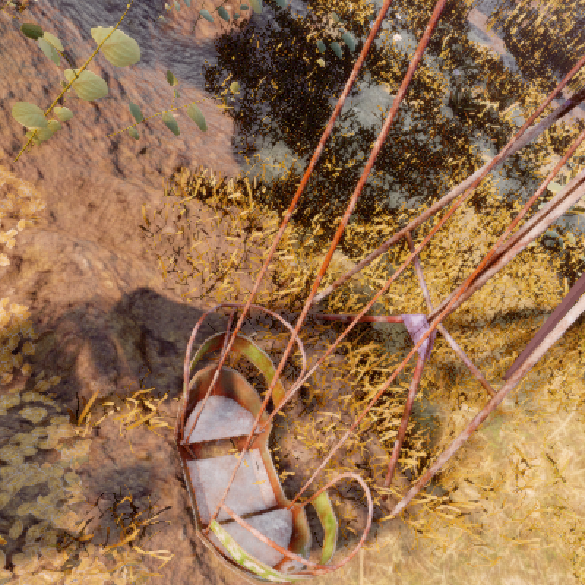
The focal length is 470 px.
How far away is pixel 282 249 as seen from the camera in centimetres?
681

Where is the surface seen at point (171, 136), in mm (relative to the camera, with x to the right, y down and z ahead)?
(-2034, -2641, 8692)

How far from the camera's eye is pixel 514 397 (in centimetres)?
707

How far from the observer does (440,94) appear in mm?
13357

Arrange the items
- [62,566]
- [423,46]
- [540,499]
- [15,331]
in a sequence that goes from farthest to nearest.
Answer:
1. [540,499]
2. [15,331]
3. [62,566]
4. [423,46]

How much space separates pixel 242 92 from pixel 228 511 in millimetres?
9314

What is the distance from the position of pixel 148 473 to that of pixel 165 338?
1.70m

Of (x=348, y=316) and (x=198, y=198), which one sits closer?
(x=348, y=316)

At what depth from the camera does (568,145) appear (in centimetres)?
1642

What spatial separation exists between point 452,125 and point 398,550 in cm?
1158

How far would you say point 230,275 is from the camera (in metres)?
6.53

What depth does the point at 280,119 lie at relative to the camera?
10513 millimetres

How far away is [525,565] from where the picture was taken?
5348mm

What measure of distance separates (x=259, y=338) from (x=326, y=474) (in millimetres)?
1901

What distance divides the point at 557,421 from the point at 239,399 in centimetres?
515

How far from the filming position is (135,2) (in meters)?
10.1

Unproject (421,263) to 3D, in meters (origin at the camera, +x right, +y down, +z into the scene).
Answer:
(2.45, -0.50, 8.66)

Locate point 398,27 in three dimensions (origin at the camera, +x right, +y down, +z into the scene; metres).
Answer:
(3.54, -8.54, 15.89)

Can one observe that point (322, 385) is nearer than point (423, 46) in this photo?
No

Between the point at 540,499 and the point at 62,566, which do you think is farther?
the point at 540,499

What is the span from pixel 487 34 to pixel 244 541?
24063 mm

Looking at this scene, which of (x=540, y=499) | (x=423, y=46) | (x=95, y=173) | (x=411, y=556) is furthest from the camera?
(x=95, y=173)

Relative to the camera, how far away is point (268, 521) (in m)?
4.24
